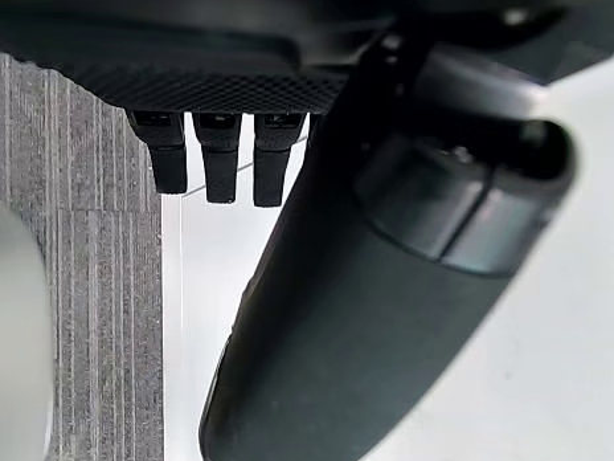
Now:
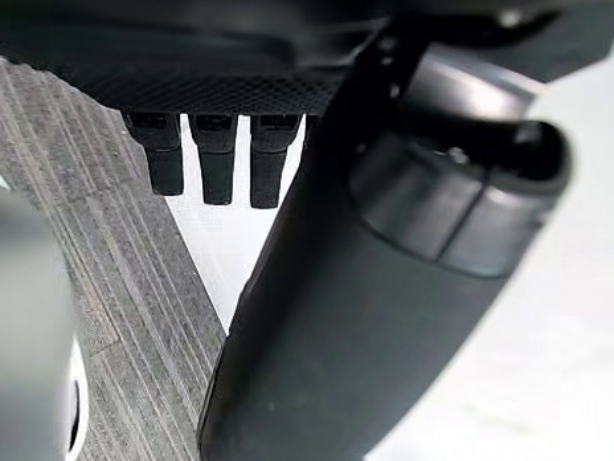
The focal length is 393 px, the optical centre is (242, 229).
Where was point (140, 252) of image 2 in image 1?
[116, 282]
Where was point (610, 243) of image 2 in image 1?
out of view
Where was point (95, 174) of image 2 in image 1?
[107, 195]
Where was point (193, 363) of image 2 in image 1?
[118, 413]
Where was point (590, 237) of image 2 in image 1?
[525, 458]
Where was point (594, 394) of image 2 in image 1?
out of view
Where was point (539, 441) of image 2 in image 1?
out of view
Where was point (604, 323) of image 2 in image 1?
out of view
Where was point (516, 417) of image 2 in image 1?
out of view
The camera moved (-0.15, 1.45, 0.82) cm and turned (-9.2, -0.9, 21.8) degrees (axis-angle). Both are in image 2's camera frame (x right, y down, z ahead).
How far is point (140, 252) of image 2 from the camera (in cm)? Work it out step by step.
Match in image 1: (116, 282)
Lens distortion: small
With the camera's turn undone = (116, 282) rotated by (9.2, 0.9, -21.8) degrees = (141, 261)
Parallax in y = 261 - 252 = 9 px, too small to triangulate
Estimated depth ≈ 59.2 cm
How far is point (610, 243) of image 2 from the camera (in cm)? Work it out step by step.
Match in image 1: out of view, so can't triangulate
Estimated depth ≈ 15.9 cm
